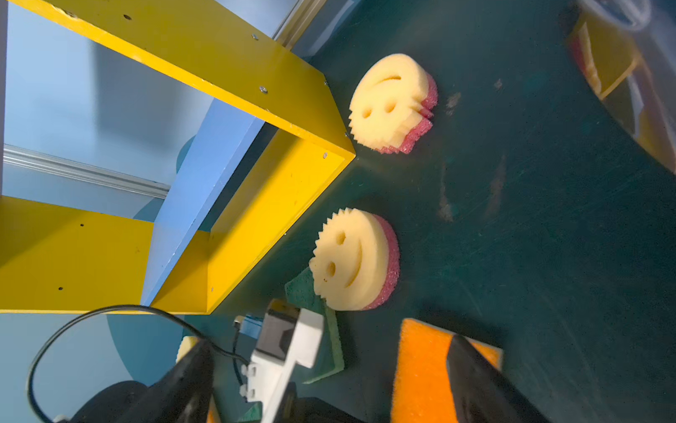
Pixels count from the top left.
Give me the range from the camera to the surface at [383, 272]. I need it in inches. Around 10.9 inches
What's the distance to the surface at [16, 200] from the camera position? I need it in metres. Around 0.503 metres
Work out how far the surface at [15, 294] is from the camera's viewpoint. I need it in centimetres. Around 44.6 centimetres
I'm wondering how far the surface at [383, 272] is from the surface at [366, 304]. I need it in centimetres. Around 3.5 centimetres
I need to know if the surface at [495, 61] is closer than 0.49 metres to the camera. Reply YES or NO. YES
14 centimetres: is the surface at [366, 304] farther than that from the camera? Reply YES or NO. YES
